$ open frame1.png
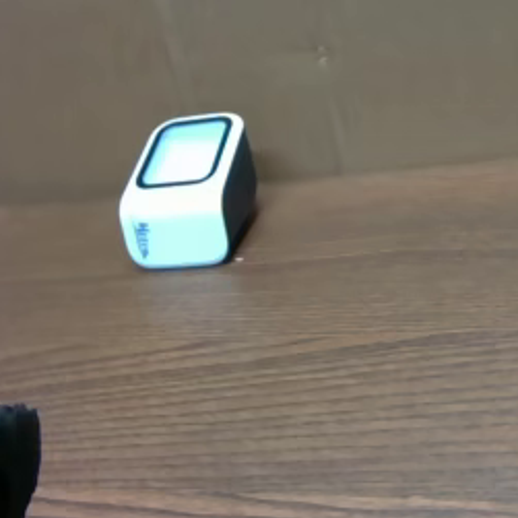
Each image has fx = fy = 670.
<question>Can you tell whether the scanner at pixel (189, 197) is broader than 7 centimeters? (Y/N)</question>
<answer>Y.</answer>
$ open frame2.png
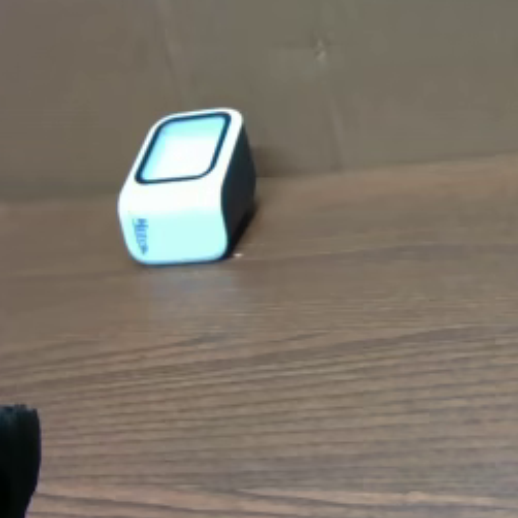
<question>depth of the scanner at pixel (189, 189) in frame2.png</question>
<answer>52.5 centimeters.</answer>
